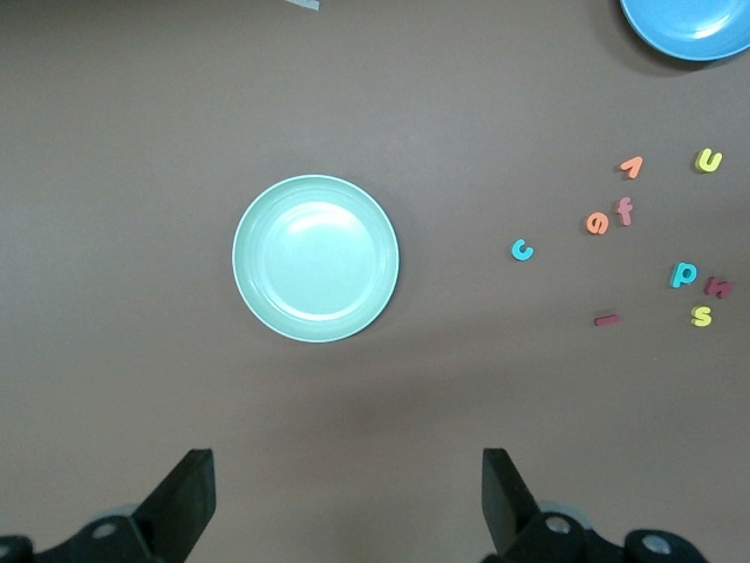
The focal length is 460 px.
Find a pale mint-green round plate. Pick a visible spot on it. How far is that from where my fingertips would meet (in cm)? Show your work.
Where the fingertips would meet: pixel (350, 458), depth ≈ 16.4 cm
Pale mint-green round plate: pixel (316, 246), depth ≈ 55.2 cm
Forward = object depth − fingertip depth = 55.2 − 16.4 = 38.8 cm
Right of the fingertips ≈ -6.5 cm
Down from the fingertips ≈ -11.0 cm
Distance = √(forward² + right² + down²) = √(38.8² + (-6.5)² + (-11.0)²) = 40.8 cm
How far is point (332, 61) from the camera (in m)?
0.53
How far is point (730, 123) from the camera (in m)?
0.53
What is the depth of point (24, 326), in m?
0.58
